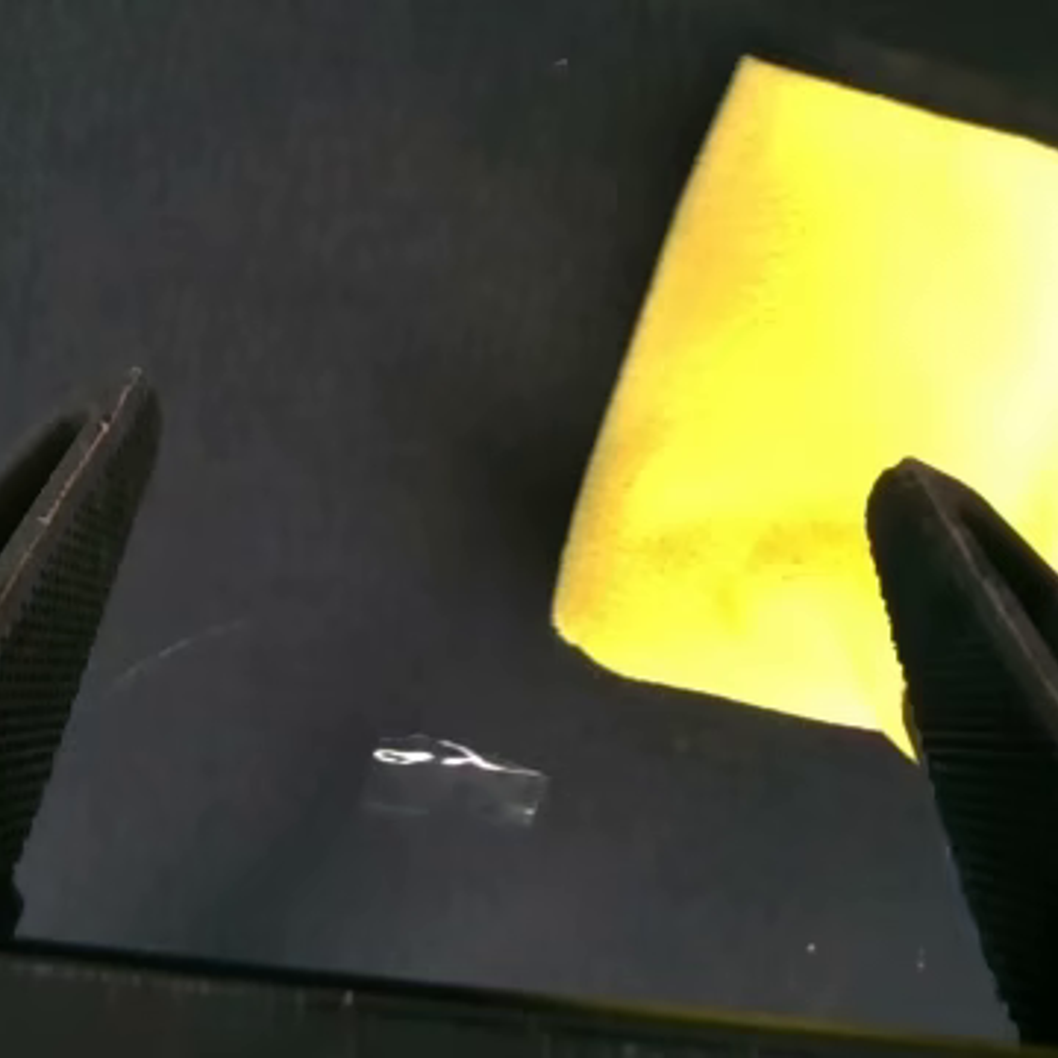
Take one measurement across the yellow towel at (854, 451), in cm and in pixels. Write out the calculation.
Actual size ≈ 14.0 cm
Opposite edges: (769, 707), (964, 124)
Size in pixels = √((964 - 769)² + (707 - 124)²) = 615 px
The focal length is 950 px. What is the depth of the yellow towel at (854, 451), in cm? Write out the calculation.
Depth = focal length · actual size / size in pixels = 950 · 14.0 / 615 = 21.6 cm
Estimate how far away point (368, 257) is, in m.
0.246
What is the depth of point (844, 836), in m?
0.336
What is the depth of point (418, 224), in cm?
24.2
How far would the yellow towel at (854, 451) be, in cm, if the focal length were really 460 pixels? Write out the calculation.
Depth = focal length · actual size / size in pixels = 460 · 14.0 / 615 = 10.5 cm
